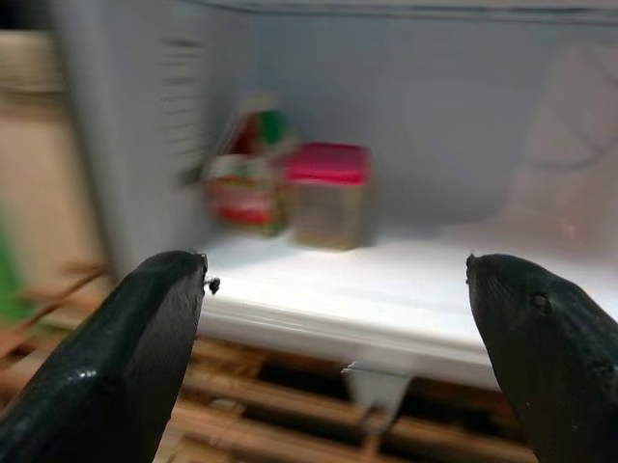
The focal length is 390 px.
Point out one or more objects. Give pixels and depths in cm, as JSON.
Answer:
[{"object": "red-lidded container", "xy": [328, 192], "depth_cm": 29.0}]

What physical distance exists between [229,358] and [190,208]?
0.114 metres

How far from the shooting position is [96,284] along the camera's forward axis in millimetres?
327

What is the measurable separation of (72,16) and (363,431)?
26.7 cm

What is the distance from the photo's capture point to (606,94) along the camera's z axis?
31.0 cm

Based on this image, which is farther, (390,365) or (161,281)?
(390,365)

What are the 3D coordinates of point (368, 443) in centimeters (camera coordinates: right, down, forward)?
(3.3, 12.0, 21.5)

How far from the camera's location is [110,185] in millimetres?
233

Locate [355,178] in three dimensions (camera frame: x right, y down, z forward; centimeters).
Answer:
(3.4, -3.5, 28.3)

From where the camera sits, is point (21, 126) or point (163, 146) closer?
point (163, 146)

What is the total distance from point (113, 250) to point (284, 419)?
0.500 ft

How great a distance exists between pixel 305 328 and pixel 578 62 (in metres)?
0.297

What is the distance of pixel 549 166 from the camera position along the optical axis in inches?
13.69

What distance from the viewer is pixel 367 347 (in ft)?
0.788

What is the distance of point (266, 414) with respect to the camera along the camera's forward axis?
0.235m

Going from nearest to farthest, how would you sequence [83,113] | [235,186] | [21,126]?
[83,113] < [235,186] < [21,126]

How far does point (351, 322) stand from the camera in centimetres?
24.4

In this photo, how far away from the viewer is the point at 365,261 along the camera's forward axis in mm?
297
